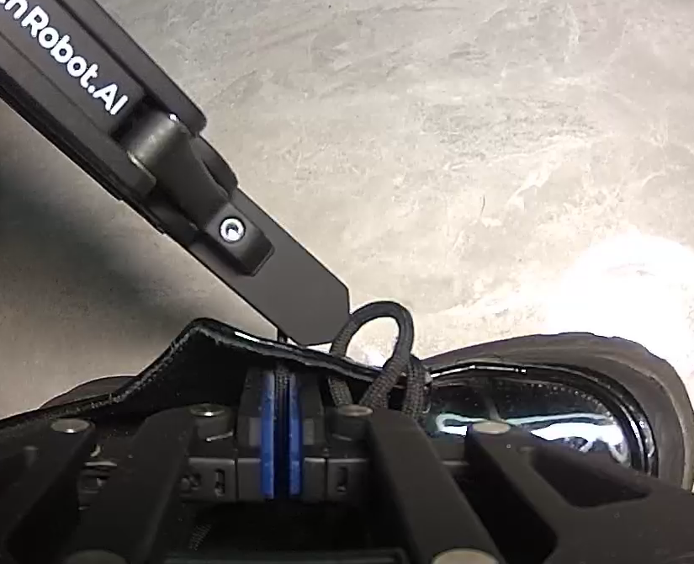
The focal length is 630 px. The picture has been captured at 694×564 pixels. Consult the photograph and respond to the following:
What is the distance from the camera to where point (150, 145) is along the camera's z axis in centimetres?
10.5

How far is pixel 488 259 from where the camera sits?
0.24m

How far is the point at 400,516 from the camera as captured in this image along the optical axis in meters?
0.07

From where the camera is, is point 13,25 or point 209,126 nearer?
point 13,25

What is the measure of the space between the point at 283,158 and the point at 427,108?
0.221 feet

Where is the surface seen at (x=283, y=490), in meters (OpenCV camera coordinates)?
(-0.010, 0.036, 0.104)

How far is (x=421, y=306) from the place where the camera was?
0.24 metres

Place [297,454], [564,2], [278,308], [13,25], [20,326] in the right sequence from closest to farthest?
[13,25] → [297,454] → [278,308] → [564,2] → [20,326]

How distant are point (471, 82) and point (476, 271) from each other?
83 mm

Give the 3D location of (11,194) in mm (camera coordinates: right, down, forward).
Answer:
(-189, -48, 317)

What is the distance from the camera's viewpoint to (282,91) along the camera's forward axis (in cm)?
28.2

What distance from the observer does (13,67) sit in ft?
0.28

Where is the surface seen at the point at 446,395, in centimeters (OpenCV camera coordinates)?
(2.8, 3.1, 17.2)

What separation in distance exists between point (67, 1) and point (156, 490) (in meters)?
0.07

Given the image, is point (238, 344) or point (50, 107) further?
point (238, 344)

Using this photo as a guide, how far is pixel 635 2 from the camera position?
0.24 m

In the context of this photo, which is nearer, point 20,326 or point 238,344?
point 238,344

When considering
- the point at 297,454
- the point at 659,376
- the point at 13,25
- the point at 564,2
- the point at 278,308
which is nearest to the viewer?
the point at 13,25

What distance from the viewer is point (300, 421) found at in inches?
4.36

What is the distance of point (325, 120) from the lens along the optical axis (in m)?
0.27

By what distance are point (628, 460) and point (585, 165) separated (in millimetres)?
126

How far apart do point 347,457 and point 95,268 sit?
22.7 centimetres

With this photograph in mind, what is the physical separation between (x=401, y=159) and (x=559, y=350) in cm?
11.2
